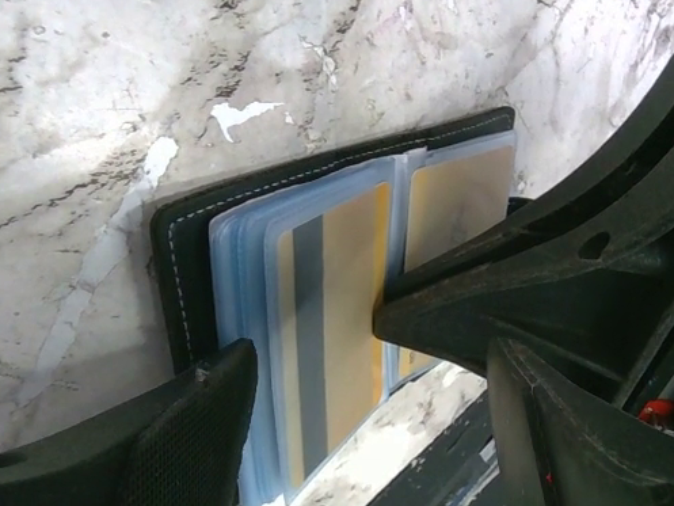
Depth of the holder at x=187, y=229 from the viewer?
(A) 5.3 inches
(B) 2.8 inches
(A) 5.3 inches

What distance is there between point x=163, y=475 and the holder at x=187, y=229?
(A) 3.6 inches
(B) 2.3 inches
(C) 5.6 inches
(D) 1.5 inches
(B) 2.3 inches

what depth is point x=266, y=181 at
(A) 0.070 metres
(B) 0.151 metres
(B) 0.151 metres

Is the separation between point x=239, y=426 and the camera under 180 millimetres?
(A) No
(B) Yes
(B) Yes

